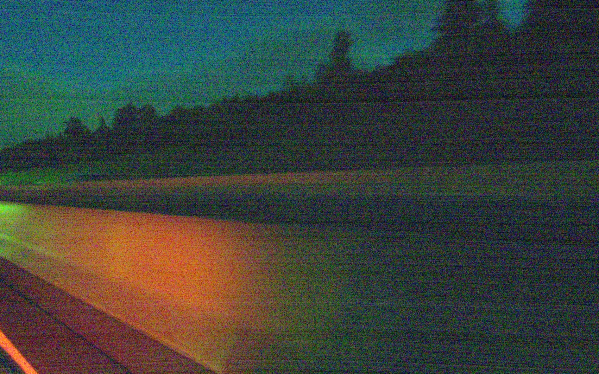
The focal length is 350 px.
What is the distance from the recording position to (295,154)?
1403 inches

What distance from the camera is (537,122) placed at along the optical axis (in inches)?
964

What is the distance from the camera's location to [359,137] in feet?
109

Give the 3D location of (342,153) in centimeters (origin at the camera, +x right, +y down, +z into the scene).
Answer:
(383, -293, 3182)

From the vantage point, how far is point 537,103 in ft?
85.9

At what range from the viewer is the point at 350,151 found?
3161 cm

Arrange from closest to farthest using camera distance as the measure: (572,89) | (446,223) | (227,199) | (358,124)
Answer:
1. (446,223)
2. (227,199)
3. (572,89)
4. (358,124)

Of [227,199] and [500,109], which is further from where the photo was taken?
[500,109]

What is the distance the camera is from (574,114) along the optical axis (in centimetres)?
2381

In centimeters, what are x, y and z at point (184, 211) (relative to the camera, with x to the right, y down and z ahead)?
(-190, 40, 568)

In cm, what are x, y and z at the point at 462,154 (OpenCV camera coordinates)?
(1106, -216, 2461)

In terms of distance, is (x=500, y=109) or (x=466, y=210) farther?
(x=500, y=109)

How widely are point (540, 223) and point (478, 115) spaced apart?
2891cm

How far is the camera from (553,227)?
2.87 metres

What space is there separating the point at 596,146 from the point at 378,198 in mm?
22660

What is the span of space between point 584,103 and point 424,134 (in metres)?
10.1

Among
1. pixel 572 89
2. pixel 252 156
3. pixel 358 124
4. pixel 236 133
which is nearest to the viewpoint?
pixel 572 89

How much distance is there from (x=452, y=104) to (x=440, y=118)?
2.38m

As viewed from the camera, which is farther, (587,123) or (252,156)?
(252,156)

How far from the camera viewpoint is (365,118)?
36.5 m

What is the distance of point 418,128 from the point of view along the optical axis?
30.5 meters

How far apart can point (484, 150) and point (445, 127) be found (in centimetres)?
552

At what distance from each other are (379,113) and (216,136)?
75.2 ft
